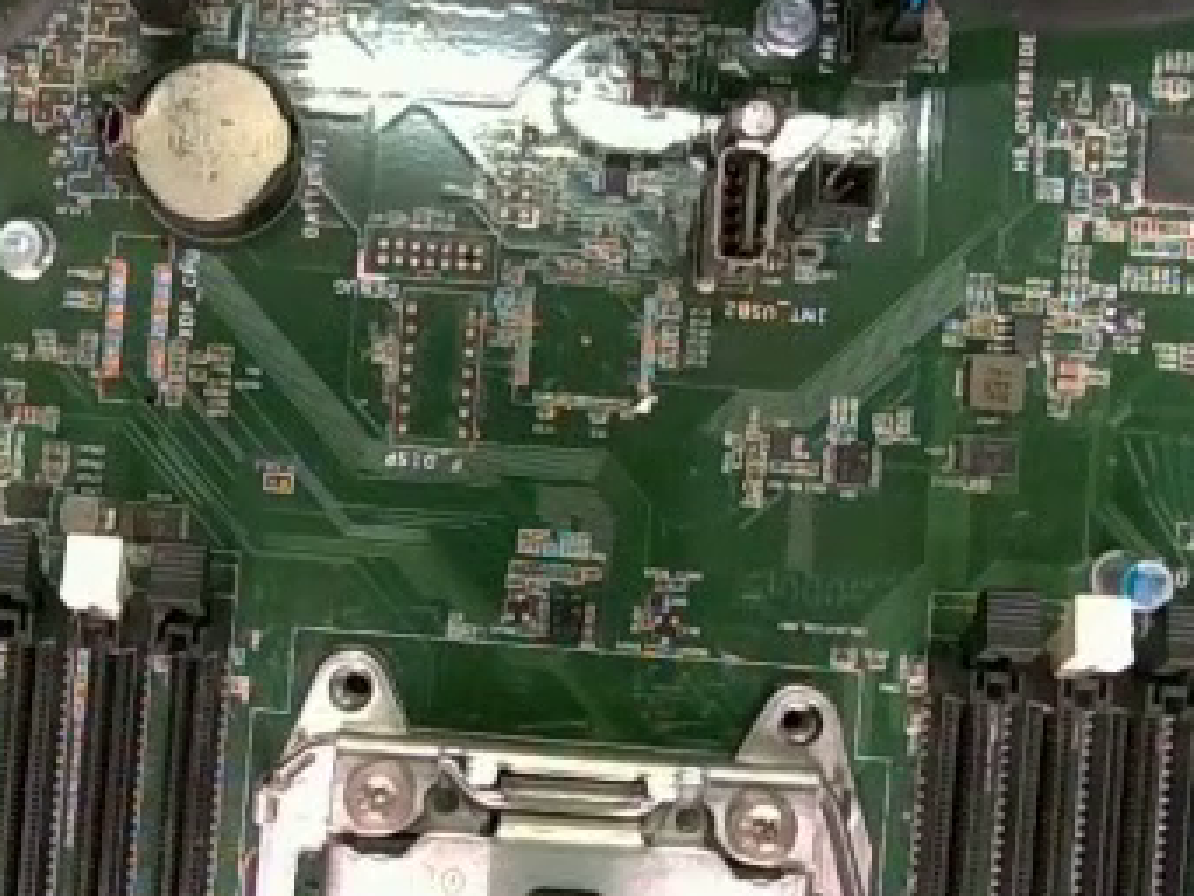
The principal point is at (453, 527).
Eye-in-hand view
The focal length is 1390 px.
How many millimetres is the coin battery from the camera along each axis? The axes are x right, y down, z forward; give signed x, y, z.
(-30, -48, 171)
